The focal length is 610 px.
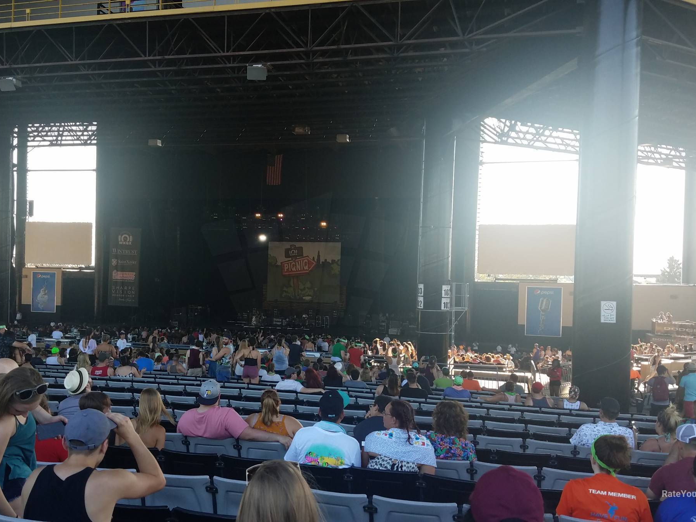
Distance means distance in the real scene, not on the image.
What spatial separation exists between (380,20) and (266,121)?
29.1ft

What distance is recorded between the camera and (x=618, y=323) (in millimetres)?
10764

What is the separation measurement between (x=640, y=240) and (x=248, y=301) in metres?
25.8

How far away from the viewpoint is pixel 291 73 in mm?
15872

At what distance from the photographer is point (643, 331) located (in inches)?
1174

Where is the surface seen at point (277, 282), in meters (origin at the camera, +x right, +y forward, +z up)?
(-3.54, 30.54, -1.09)

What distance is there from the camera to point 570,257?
89.1ft

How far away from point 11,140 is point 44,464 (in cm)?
2186

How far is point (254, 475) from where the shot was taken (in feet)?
5.85

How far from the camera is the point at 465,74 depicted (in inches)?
656

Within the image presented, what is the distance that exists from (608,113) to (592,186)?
1254 millimetres

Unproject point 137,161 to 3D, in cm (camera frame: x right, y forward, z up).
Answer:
(-957, 2727, 450)

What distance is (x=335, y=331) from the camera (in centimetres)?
2825

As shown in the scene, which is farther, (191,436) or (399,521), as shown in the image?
(191,436)

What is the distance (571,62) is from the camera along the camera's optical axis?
13367mm

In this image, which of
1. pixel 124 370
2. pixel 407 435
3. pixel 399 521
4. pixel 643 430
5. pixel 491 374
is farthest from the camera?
pixel 491 374

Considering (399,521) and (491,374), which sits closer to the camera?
(399,521)

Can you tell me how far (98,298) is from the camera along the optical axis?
27.6 meters

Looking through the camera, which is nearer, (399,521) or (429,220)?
(399,521)

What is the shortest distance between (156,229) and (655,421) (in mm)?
23085

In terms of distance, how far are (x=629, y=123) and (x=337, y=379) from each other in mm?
6530

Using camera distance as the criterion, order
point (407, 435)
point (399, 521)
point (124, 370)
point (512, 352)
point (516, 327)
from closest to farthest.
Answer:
point (399, 521) < point (407, 435) < point (124, 370) < point (512, 352) < point (516, 327)

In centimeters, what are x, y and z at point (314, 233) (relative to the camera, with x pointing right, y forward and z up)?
(-161, 2919, 132)
